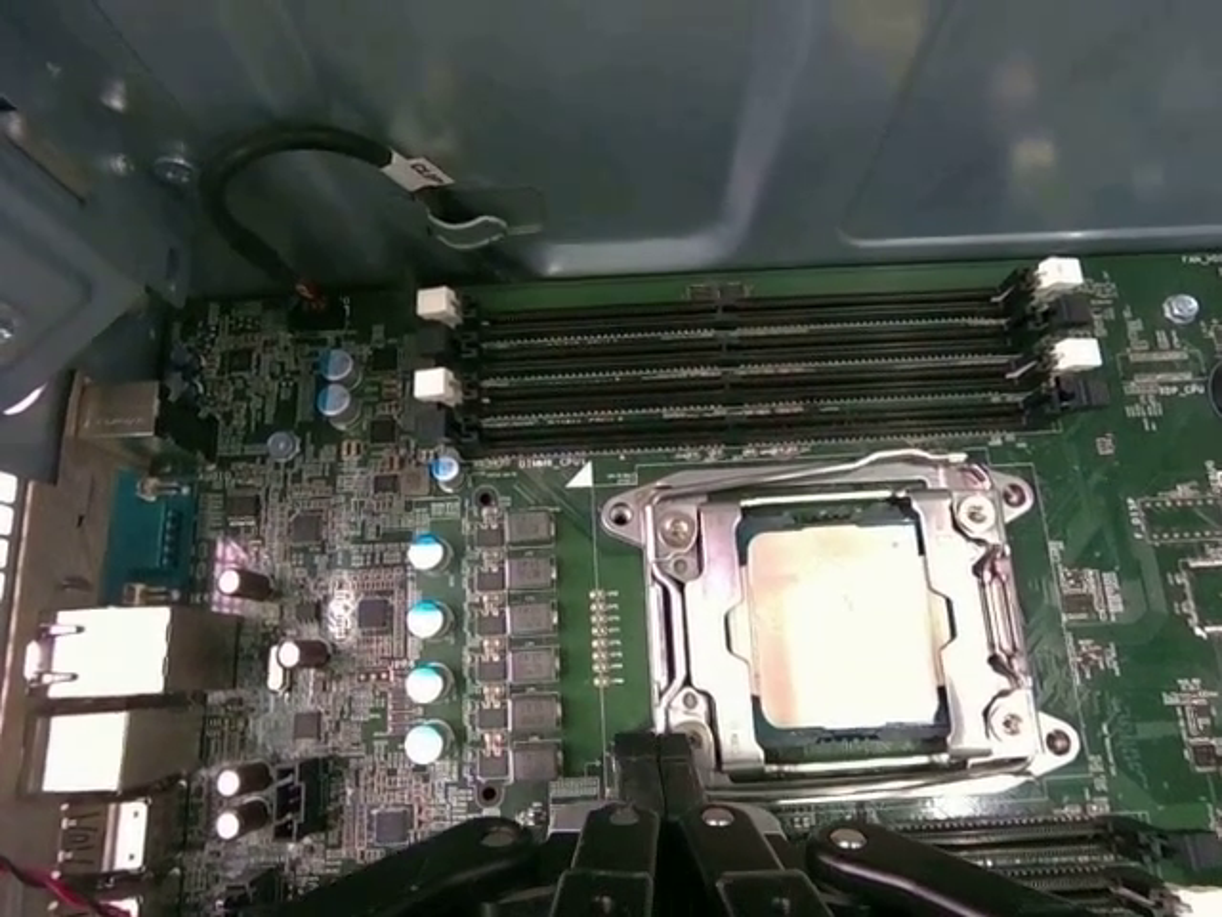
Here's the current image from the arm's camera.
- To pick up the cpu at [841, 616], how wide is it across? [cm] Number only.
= 4
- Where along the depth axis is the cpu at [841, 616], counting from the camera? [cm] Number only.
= 17
